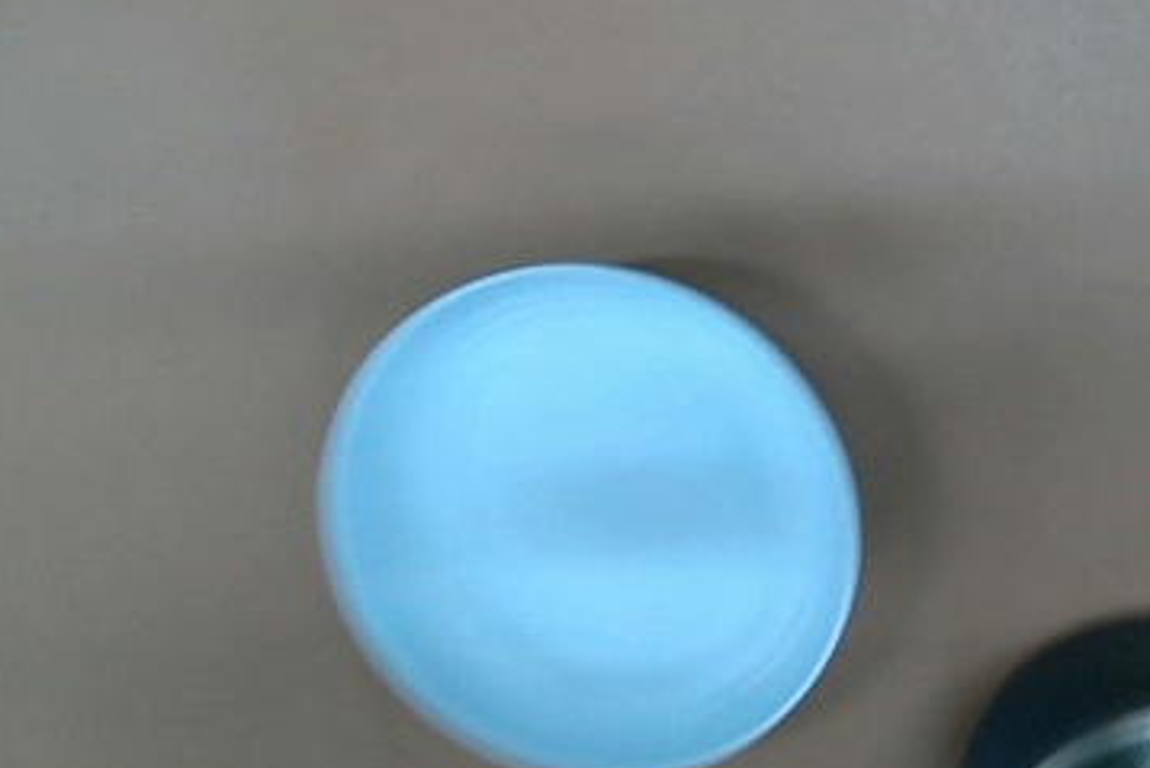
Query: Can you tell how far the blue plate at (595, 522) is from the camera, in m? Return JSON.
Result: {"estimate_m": 0.476}
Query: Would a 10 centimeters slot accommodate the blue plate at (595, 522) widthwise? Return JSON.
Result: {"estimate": false}
